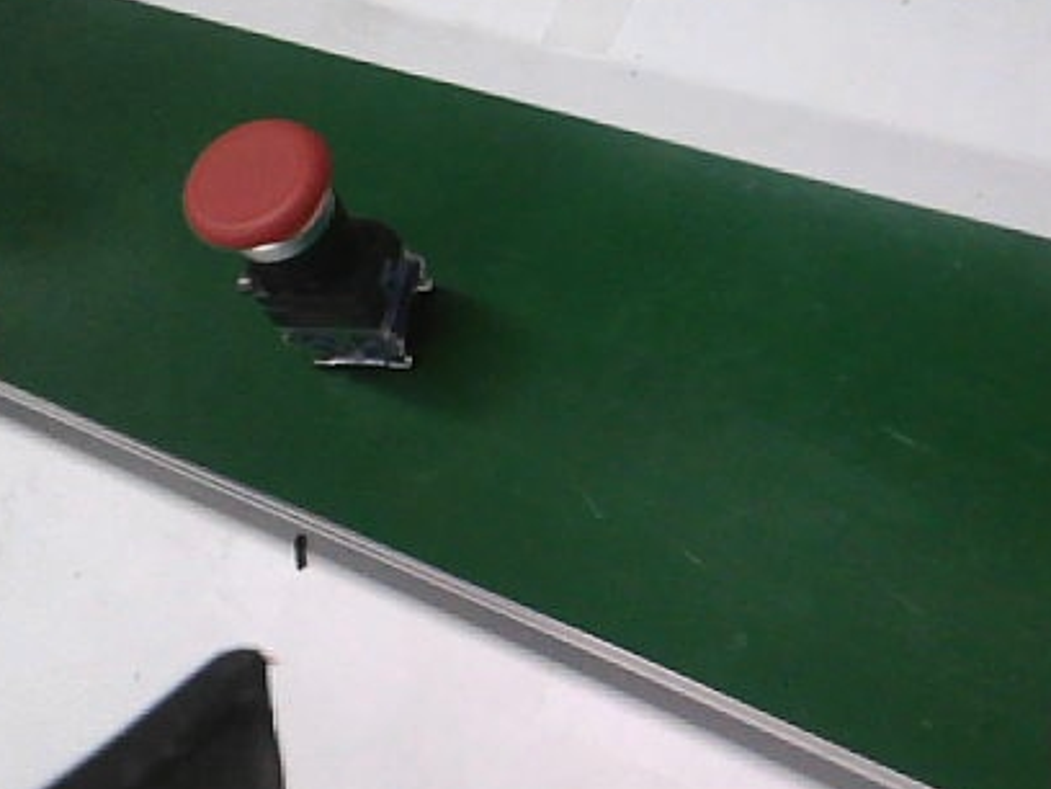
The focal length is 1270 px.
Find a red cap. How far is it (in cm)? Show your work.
Location: (256, 184)
Opposite edges: (186, 184), (328, 184)
Apparent size = 328 − 186 = 142 px
Physical size ≈ 3.5 cm
Distance = focal length × physical size / apparent size = 1270 × 3.5 / 142 = 31.3 cm
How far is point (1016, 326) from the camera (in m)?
0.331
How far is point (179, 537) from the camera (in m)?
0.443
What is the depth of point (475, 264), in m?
0.379
